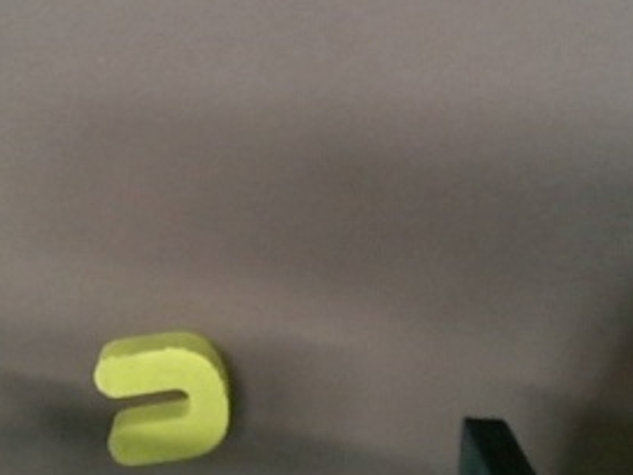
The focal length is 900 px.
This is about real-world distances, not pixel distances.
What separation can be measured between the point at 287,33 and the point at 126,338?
0.07 meters

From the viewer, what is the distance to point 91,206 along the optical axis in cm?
16.9

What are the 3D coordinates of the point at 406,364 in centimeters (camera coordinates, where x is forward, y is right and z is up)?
(18.3, 1.7, -2.4)

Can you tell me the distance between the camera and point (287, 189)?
171 mm

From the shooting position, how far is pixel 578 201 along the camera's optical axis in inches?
6.89

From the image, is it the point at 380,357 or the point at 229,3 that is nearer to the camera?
the point at 229,3

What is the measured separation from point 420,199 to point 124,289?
5.9cm

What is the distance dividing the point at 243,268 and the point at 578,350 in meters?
0.07

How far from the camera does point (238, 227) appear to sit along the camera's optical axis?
173mm

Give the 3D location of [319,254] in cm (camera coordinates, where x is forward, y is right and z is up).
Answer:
(17.5, 0.0, -0.3)

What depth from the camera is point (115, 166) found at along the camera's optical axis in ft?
0.55

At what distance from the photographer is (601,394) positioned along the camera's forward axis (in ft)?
0.61

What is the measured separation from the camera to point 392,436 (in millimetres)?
187

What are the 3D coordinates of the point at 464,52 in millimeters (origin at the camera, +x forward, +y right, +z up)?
(166, 27, 34)

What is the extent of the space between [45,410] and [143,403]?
19 millimetres

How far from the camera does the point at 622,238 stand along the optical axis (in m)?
0.18

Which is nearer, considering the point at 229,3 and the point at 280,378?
the point at 229,3

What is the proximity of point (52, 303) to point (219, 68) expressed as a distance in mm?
56

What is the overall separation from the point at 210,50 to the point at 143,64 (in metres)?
0.01

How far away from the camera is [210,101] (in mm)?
165
